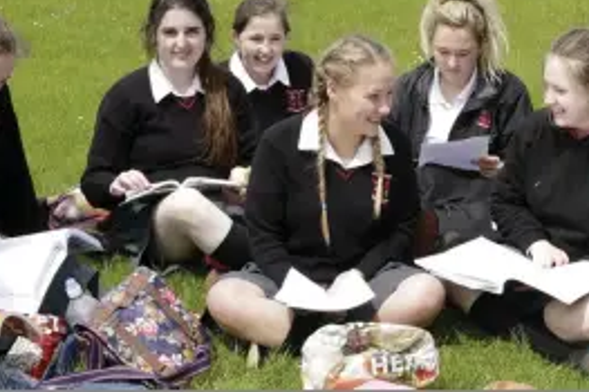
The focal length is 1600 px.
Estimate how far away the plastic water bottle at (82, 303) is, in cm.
532.0
